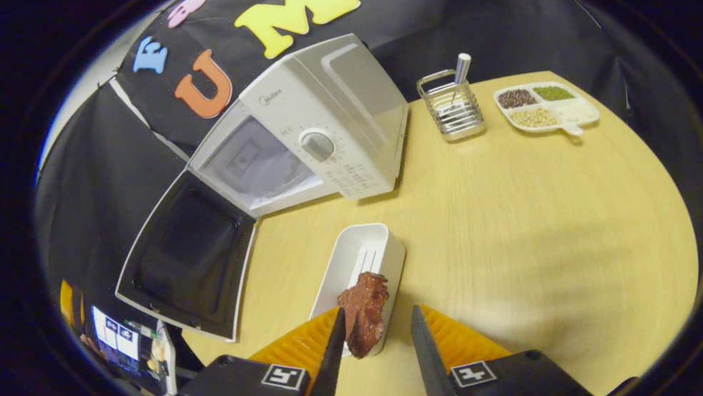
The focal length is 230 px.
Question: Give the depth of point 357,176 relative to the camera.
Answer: Approx. 31.0 cm

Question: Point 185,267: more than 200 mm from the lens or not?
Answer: Yep

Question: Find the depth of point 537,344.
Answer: Approx. 10.1 cm

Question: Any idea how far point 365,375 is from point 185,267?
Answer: Approx. 39.0 cm

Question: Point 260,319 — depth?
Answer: Approx. 33.0 cm

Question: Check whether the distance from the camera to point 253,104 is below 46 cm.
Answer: Yep

